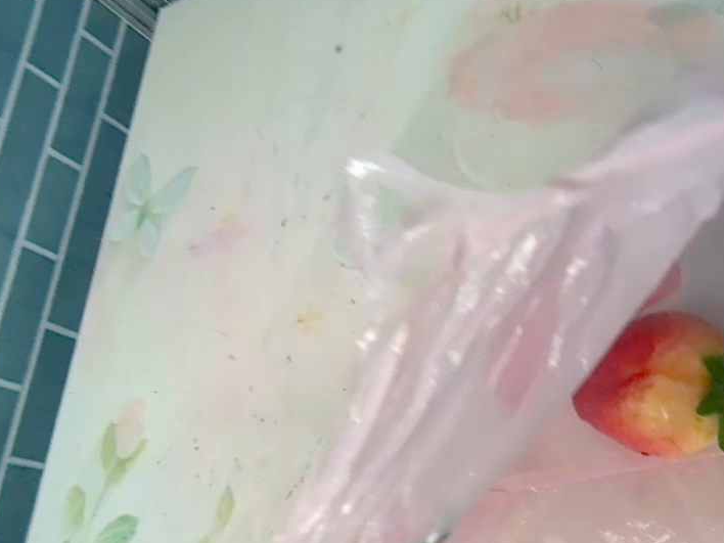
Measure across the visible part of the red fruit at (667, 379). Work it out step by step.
Physical size ≈ 5.9 cm
Endpoints: (629, 447), (702, 320)
Size in pixels = √((702 - 629)² + (447 - 320)²) = 146 px
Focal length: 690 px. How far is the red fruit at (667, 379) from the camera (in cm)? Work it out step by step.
Depth = focal length · physical size / size in pixels = 690 · 5.9 / 146 = 27.9 cm
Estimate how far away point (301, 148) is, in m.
0.538
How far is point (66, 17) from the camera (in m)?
0.691
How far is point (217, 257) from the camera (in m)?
0.560
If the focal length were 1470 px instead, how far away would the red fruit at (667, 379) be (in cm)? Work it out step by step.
Depth = focal length · physical size / size in pixels = 1470 · 5.9 / 146 = 59.4 cm
